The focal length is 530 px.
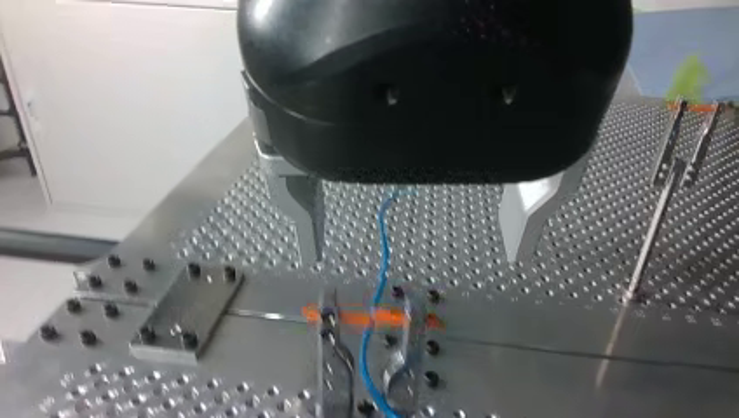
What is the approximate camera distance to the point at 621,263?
19.40 inches

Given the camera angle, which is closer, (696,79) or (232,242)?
(232,242)

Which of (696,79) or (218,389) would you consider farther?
(696,79)

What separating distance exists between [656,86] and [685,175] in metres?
0.763

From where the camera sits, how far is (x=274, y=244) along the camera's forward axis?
492mm

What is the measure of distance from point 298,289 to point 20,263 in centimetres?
153.8

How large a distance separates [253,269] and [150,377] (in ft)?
0.431

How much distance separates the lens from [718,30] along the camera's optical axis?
124.6 cm

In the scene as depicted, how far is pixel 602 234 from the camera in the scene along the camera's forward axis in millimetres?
539

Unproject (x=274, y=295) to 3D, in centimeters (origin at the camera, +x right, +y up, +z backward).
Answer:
(-8.2, -5.6, -42.8)

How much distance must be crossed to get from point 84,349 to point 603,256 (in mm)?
441

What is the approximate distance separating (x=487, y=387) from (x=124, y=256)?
1.061 ft

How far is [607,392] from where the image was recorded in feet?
1.171

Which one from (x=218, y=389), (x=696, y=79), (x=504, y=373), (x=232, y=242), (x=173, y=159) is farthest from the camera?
(x=173, y=159)

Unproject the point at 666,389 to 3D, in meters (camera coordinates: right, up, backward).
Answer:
(0.198, -0.111, -0.361)

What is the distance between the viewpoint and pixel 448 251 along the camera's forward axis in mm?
497

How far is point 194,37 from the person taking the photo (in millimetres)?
1492

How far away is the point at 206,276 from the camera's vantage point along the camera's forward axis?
439mm

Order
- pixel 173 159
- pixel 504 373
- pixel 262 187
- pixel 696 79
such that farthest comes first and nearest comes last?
pixel 173 159
pixel 696 79
pixel 262 187
pixel 504 373

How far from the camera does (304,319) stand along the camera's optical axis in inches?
15.91

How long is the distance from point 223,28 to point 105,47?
1.227 ft

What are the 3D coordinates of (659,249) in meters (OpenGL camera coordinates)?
(0.276, -0.024, -0.516)
